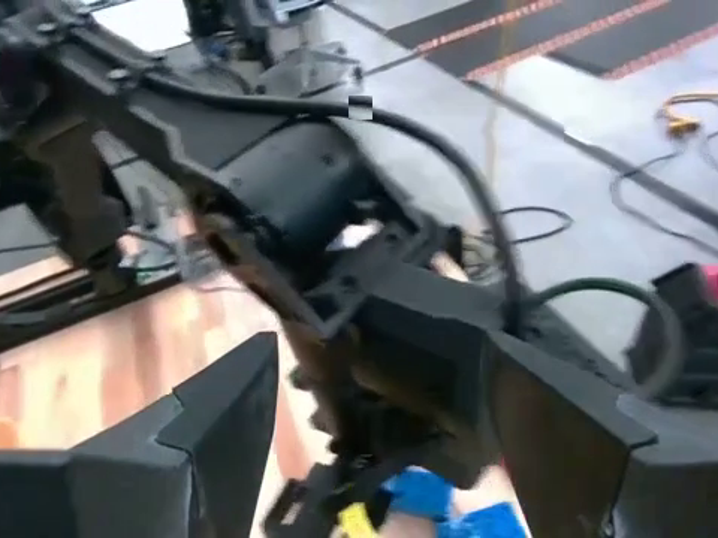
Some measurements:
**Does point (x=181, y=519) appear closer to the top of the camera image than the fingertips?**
No.

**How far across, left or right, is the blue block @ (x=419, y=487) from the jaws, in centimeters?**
6.1 cm to the right.

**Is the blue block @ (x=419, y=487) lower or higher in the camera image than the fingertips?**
Lower.

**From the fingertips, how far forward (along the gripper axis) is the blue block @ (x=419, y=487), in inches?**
8.4 in.

